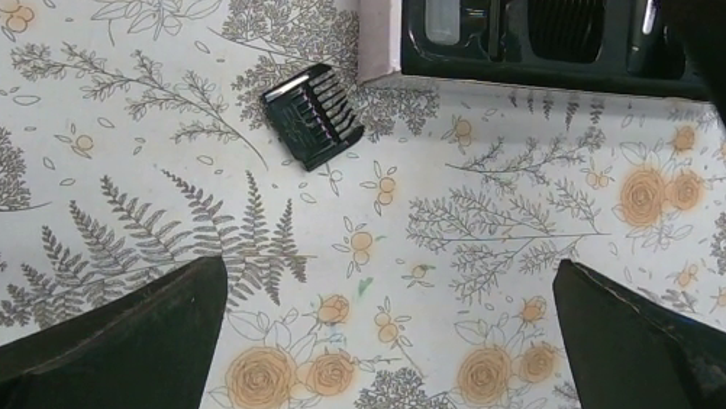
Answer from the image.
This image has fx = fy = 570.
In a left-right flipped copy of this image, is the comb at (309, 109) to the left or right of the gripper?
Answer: Right
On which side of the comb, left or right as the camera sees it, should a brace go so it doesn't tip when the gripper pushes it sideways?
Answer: Left
